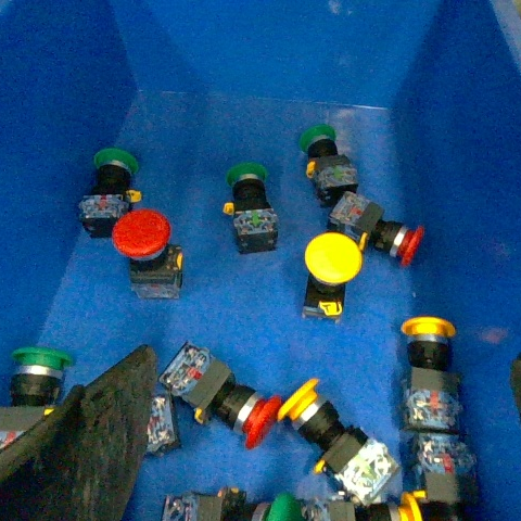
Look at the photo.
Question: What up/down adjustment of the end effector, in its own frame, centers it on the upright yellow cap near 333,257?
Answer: down 78 millimeters

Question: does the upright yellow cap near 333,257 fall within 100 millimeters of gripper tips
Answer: no

